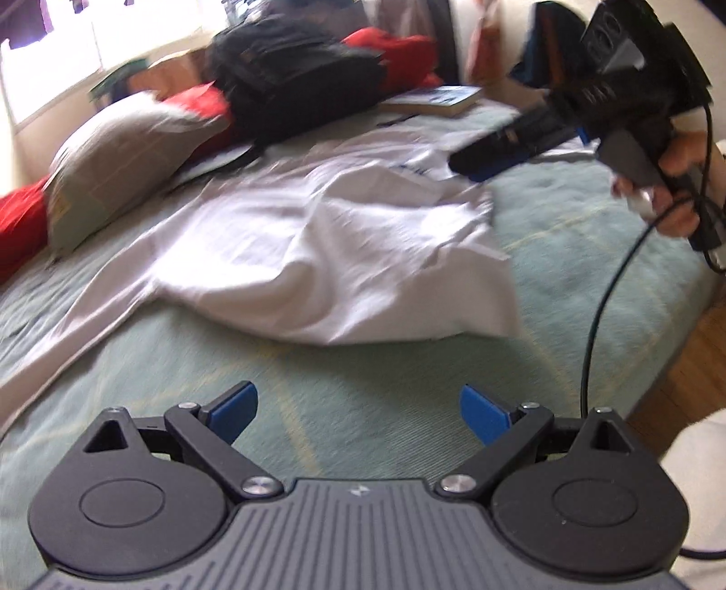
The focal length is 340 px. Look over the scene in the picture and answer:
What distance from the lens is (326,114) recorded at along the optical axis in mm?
630

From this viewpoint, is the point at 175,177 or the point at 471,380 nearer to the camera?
the point at 471,380

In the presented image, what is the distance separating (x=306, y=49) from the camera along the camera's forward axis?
542 millimetres

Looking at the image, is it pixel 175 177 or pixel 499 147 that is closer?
pixel 499 147

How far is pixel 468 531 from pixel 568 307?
224mm

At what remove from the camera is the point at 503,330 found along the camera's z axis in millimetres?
198

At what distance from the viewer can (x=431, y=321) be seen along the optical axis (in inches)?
7.83

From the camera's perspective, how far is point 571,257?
25.5 cm

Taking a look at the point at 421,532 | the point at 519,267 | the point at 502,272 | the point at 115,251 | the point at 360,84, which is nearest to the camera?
the point at 421,532

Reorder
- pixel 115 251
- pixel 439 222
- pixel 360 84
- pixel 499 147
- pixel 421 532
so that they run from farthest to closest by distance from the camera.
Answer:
pixel 360 84, pixel 115 251, pixel 439 222, pixel 499 147, pixel 421 532

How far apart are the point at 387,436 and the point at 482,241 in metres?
0.123

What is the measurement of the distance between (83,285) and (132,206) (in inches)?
9.51

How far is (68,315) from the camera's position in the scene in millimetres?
286

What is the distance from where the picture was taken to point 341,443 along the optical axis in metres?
0.171

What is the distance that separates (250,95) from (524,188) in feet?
1.685

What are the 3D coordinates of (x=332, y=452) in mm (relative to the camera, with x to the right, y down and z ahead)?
(-14, 78, 168)

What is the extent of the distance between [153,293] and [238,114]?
1.553ft

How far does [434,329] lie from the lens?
202 millimetres

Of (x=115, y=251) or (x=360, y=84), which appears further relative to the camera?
(x=360, y=84)

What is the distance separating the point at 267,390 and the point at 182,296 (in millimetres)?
129

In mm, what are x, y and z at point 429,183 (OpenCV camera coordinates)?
(68, -118, 309)

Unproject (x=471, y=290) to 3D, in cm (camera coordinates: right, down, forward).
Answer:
(6.6, -0.9, 19.0)

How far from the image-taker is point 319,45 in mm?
557
